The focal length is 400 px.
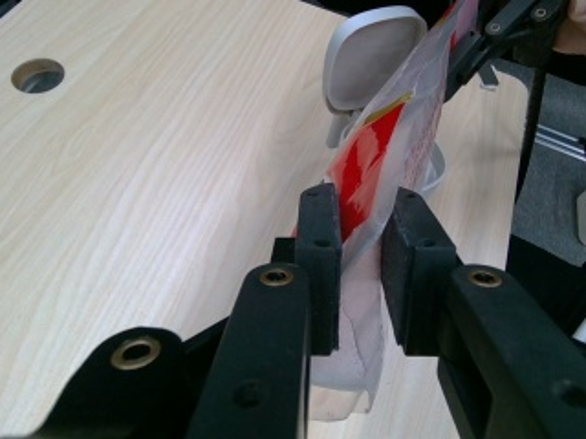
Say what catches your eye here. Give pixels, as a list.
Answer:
- packet (383, 149)

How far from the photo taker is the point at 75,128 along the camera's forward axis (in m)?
0.411

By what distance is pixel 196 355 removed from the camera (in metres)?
0.070

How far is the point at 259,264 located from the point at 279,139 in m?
0.139

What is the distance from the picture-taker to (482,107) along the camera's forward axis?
0.460 metres

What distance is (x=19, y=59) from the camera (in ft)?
1.468

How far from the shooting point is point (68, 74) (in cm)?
44.2

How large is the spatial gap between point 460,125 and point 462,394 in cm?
43.1

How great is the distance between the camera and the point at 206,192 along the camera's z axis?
38.7cm

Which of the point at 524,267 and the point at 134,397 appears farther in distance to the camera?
the point at 524,267

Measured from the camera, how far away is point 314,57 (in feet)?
1.564

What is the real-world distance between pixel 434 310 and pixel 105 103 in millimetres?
433

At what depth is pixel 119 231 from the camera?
36.5 centimetres

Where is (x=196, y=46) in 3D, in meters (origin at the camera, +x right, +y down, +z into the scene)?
(-0.110, -0.201, 0.472)

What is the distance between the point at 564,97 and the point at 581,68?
0.140 metres

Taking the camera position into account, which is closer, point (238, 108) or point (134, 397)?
point (134, 397)

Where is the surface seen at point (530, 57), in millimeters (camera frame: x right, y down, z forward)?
(159, -109, 251)

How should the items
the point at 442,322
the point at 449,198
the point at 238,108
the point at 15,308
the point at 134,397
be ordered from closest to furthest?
the point at 134,397 → the point at 442,322 → the point at 15,308 → the point at 449,198 → the point at 238,108
